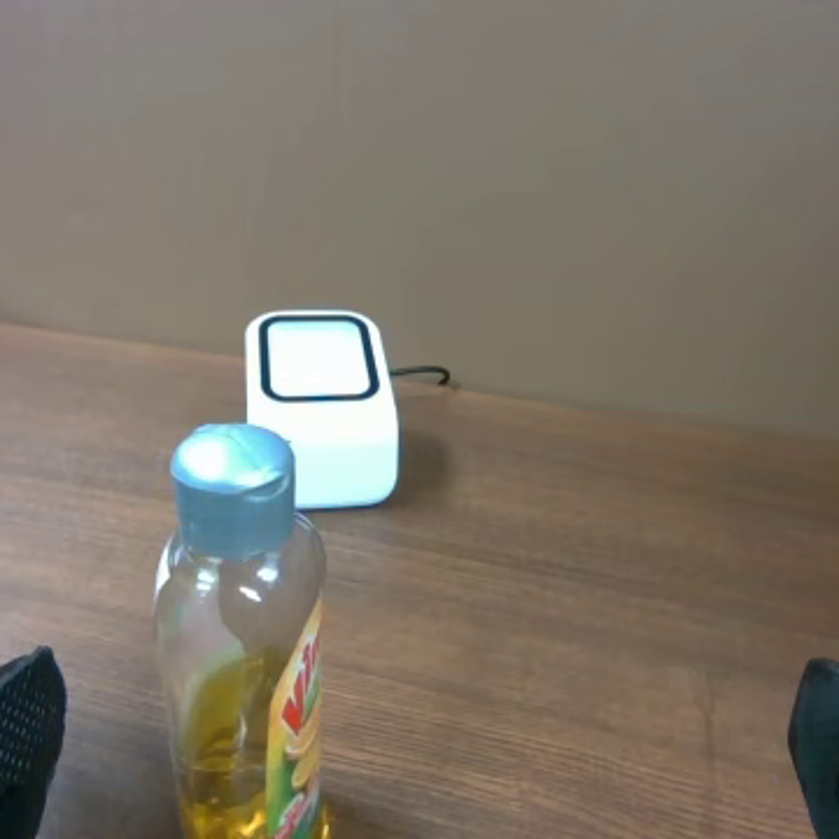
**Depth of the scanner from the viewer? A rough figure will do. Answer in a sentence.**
In this image, the depth of the scanner is roughly 453 mm.

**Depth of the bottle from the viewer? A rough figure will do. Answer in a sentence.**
In this image, the depth of the bottle is roughly 196 mm.

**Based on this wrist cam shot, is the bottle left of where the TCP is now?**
yes

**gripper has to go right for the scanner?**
no

